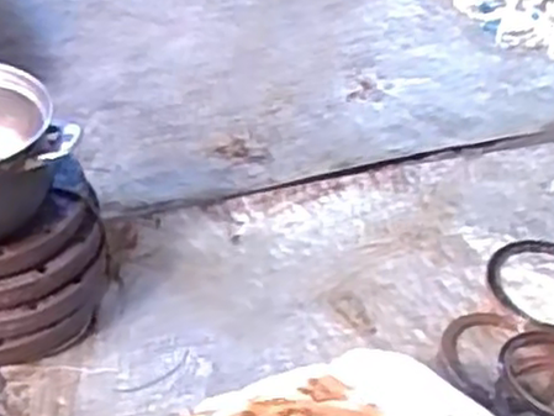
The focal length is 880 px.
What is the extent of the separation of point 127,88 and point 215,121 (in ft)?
0.709

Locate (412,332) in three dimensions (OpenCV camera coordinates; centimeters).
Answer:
(17.2, 15.8, 110.8)

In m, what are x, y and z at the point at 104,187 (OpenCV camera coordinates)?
(-0.263, -0.032, 1.338)

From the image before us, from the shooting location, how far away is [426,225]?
4.054ft

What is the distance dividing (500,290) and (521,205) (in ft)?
0.530

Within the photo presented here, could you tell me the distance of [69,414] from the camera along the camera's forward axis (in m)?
0.970

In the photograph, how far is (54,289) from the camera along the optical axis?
979 mm

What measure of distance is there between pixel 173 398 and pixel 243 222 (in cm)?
29.0

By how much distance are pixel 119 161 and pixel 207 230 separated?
277 millimetres

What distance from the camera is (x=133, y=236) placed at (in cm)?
117.4

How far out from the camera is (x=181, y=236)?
3.910ft

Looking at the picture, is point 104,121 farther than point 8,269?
Yes

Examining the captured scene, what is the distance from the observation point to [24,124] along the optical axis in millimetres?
1045

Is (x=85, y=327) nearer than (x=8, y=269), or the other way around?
(x=8, y=269)

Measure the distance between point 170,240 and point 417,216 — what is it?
351 millimetres

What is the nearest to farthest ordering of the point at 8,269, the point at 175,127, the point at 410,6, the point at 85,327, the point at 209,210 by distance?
the point at 8,269, the point at 85,327, the point at 209,210, the point at 175,127, the point at 410,6

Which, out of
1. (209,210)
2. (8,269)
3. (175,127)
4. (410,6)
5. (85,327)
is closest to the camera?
(8,269)

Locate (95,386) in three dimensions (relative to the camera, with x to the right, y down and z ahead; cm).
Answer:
(-20.8, 20.5, 101.0)

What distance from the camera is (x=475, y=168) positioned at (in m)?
1.296

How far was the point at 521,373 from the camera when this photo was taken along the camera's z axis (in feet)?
3.467

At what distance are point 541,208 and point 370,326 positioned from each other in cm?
34.4

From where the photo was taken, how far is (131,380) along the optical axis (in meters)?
1.029

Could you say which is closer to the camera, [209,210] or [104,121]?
[209,210]
